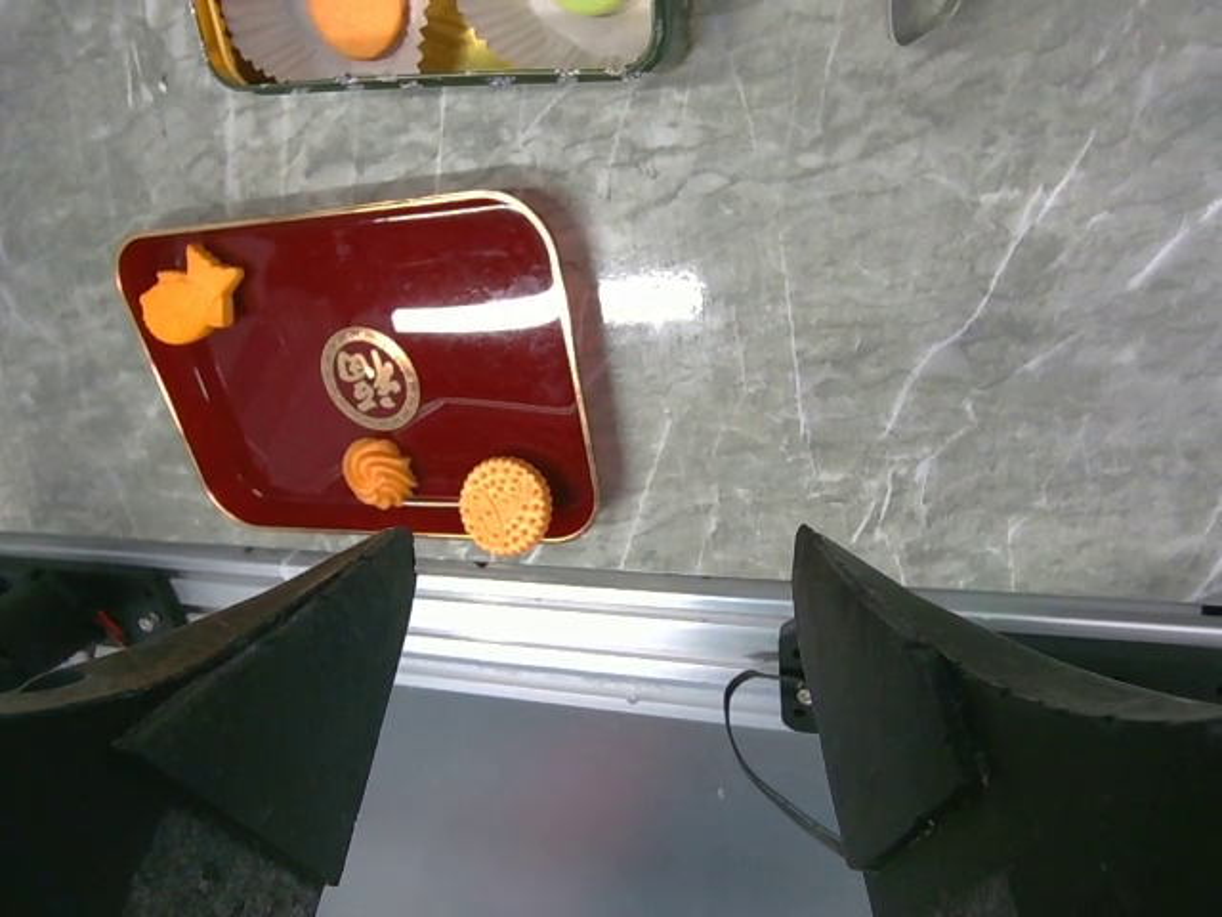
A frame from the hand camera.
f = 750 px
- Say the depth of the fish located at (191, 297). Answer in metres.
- around 0.368 m
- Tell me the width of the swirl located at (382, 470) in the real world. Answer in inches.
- around 1.6 in
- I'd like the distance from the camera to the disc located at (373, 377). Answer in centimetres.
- around 37.6 cm
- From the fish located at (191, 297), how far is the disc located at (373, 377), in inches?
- around 3.8 in
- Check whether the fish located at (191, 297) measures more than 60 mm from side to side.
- no
